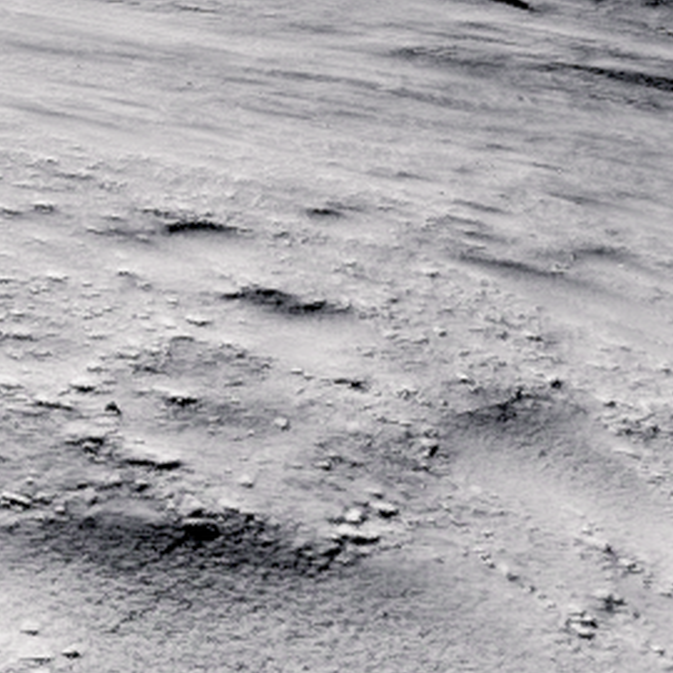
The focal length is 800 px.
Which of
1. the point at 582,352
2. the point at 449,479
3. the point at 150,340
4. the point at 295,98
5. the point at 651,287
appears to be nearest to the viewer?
the point at 449,479

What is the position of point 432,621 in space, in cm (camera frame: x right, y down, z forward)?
(23, 72, 206)

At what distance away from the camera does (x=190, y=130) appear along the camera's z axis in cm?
779

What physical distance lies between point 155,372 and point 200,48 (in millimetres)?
14535

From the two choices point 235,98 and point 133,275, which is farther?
point 235,98

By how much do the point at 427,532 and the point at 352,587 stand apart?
442mm

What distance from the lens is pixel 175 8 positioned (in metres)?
21.9

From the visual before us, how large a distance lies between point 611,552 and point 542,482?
0.36 m

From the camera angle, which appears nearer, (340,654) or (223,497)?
(340,654)

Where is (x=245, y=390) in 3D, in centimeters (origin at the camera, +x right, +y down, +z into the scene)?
(-35, 19, 291)

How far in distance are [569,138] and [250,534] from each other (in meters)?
13.4

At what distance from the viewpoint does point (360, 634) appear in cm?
192

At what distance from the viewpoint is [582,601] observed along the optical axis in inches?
94.0

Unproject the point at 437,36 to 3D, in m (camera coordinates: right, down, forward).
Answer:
(3.01, -9.41, 25.40)

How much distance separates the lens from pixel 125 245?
13.0 feet

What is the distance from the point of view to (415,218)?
21.0 ft

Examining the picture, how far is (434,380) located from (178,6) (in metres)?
21.8

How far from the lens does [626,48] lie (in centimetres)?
3193

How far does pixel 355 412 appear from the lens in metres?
3.02

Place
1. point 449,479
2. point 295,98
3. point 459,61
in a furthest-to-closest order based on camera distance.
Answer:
point 459,61
point 295,98
point 449,479

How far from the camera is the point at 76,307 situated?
10.2 feet

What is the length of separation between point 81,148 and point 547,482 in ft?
13.7

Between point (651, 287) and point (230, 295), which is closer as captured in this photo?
point (230, 295)
